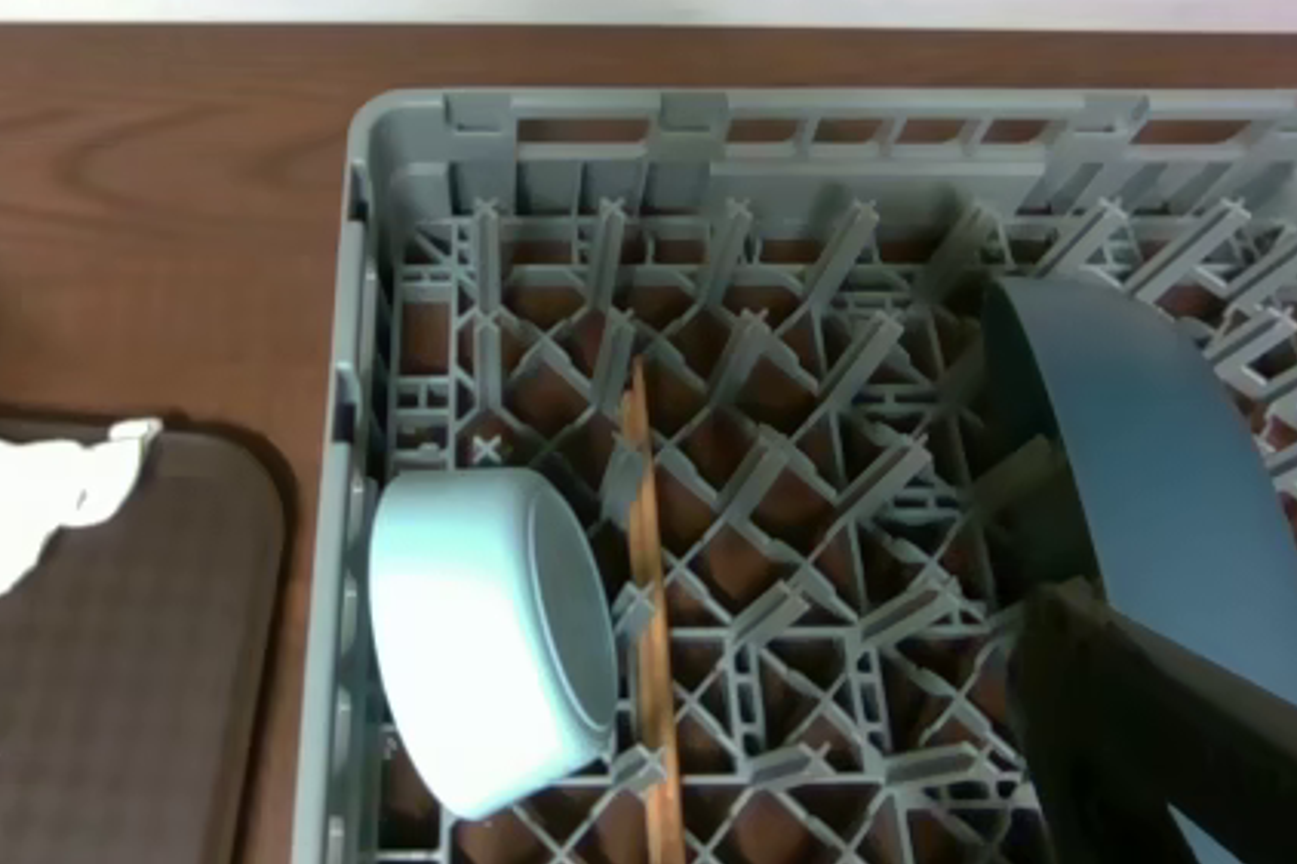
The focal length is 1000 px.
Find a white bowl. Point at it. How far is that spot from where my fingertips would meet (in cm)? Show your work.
Where the fingertips would meet: at (501, 677), depth ≈ 9.5 cm
White bowl: at (490, 607), depth ≈ 30.7 cm
Forward = object depth - fingertip depth = 30.7 - 9.5 = 21.2 cm
Right of the fingertips ≈ -0.4 cm
Down from the fingertips ≈ 5.6 cm
Distance = sqrt(forward^2 + right^2 + down^2) = sqrt(21.2^2 + (-0.4)^2 + 5.6^2) = 21.9 cm
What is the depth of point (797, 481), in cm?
44.3
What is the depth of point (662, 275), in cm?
48.8
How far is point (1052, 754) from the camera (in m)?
0.09
